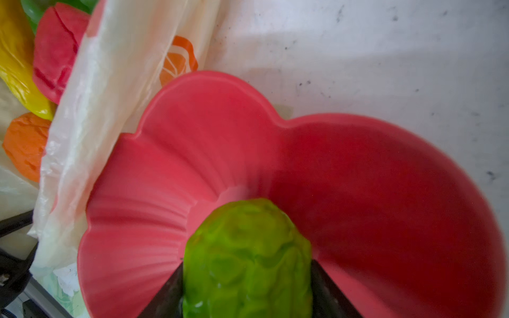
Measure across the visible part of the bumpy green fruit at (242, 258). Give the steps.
Real size ~ 5.3 cm
Edges: (184, 258), (311, 258)
Size in the image = 311 - 184 = 127 px
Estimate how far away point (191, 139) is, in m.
0.103
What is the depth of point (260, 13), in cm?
11.7
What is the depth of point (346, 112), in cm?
10.3
